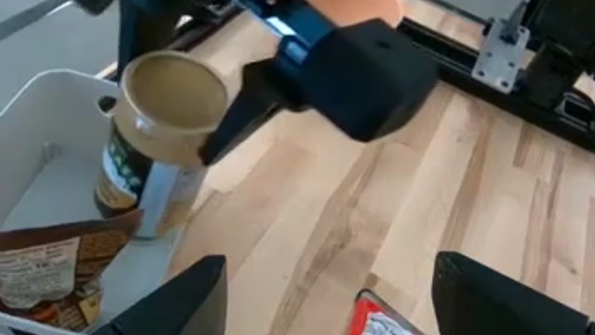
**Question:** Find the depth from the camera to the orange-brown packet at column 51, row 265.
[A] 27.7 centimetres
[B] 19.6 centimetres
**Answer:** A

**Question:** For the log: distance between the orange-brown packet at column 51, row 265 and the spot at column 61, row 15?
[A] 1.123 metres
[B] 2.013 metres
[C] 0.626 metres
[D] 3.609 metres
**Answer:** B

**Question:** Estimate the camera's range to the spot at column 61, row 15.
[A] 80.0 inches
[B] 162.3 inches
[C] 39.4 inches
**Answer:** A

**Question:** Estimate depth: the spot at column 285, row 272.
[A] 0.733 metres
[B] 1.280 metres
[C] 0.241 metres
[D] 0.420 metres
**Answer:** D

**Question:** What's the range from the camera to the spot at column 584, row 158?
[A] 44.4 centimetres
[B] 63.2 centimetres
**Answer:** B

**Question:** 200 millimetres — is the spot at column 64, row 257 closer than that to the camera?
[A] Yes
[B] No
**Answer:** B

